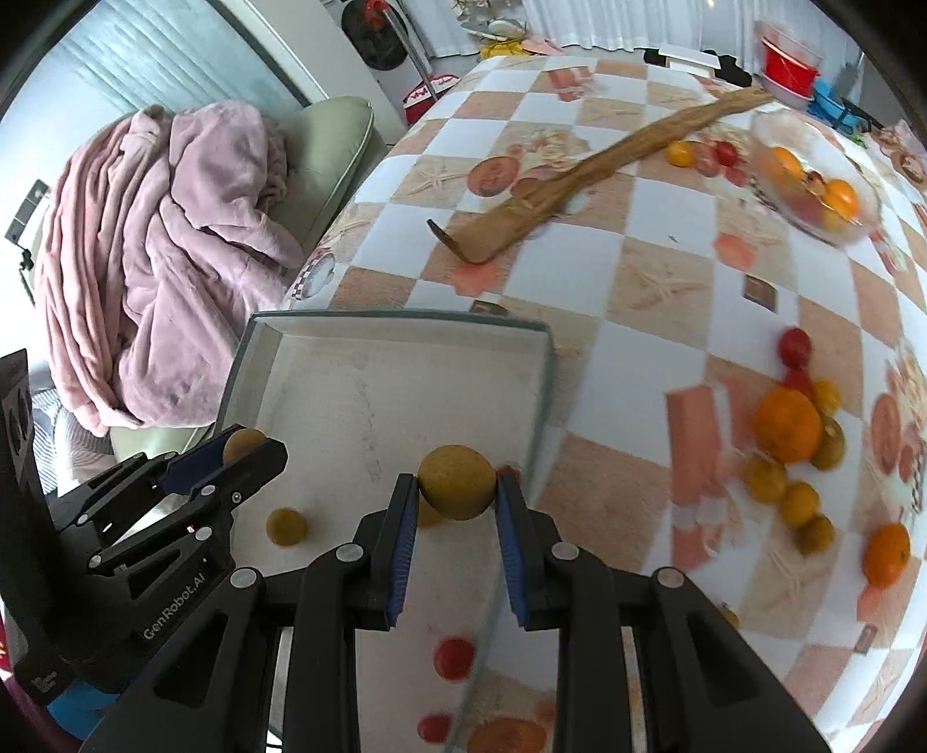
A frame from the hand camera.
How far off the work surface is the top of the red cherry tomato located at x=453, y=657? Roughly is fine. 2 centimeters
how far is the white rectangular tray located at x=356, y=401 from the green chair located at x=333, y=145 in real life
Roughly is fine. 65 centimeters
